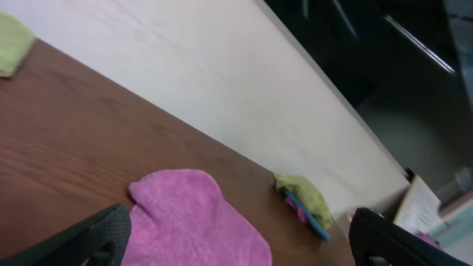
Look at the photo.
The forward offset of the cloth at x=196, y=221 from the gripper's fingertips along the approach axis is 22.5 cm.
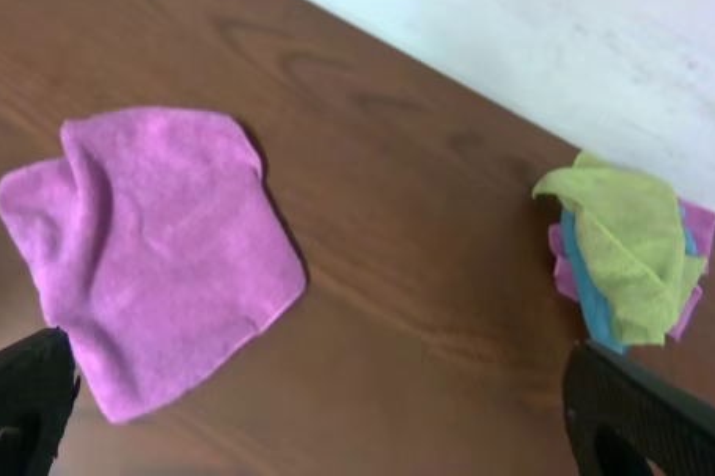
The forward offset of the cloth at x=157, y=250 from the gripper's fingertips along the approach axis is 37.0 cm.
